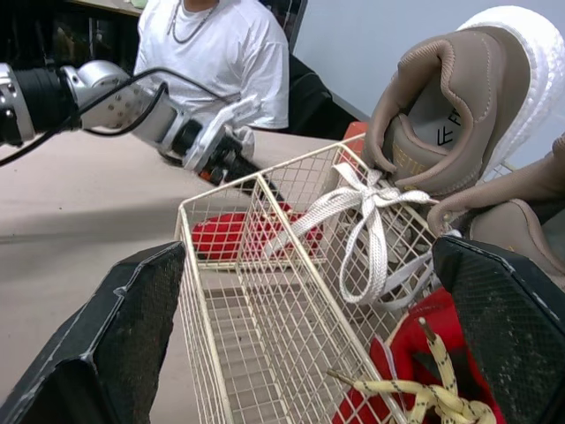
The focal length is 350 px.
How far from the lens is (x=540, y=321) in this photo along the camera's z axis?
6.2cm

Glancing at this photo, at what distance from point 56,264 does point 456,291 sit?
35.2 cm

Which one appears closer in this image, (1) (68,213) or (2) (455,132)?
(2) (455,132)

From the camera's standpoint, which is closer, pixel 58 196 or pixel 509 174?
pixel 509 174

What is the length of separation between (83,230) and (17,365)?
155mm

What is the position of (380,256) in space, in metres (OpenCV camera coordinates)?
(0.061, 0.024, 0.210)

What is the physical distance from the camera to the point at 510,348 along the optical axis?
7.0 centimetres

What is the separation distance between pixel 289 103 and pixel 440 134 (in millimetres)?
757

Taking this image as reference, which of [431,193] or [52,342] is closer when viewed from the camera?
[52,342]

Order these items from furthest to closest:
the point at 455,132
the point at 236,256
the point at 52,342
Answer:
the point at 236,256 → the point at 455,132 → the point at 52,342

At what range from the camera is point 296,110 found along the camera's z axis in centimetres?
93.7

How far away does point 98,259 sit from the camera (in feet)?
1.134

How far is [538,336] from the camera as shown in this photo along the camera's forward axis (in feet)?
0.205

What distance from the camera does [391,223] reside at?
0.768ft

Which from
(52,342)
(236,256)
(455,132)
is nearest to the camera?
(52,342)

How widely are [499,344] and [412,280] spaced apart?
0.471 ft

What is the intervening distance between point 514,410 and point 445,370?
7.0 centimetres

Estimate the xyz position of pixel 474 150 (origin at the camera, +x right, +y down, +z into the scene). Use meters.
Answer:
(0.116, -0.040, 0.203)

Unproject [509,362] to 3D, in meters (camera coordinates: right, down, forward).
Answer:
(0.047, 0.030, 0.070)

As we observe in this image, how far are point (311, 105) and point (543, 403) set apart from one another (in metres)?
0.925

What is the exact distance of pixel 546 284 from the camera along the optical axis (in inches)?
2.64

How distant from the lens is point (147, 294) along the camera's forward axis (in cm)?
7.4

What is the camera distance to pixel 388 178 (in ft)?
0.818
